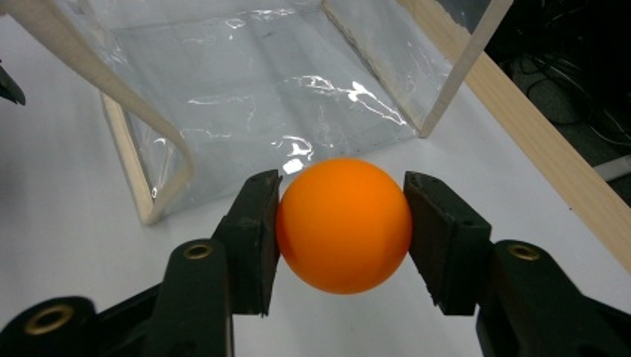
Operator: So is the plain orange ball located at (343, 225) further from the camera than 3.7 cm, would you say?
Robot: yep
